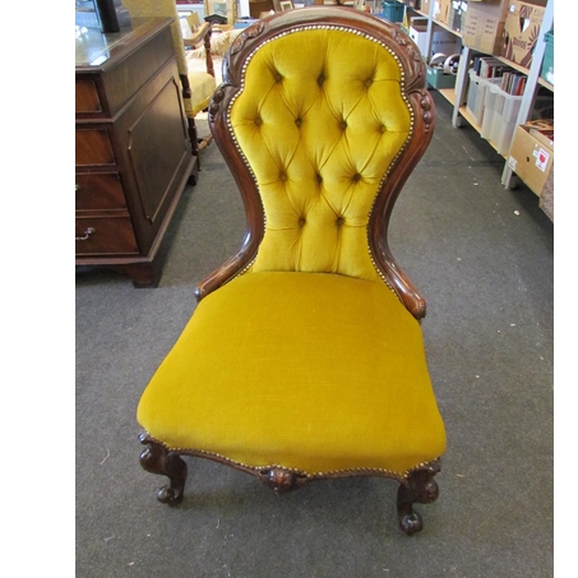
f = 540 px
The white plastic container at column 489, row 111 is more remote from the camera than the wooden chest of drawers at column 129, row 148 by ninety-one centimetres.
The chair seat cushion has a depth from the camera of ninety-six centimetres.
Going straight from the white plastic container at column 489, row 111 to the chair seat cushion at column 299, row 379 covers one hundred ninety-four centimetres.
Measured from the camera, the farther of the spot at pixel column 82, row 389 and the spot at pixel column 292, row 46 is the spot at pixel column 82, row 389.
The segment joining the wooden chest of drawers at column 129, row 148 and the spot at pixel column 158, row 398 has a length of eighty-six centimetres.
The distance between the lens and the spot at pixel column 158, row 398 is ninety-seven centimetres.
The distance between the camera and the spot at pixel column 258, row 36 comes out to one hundred two centimetres.
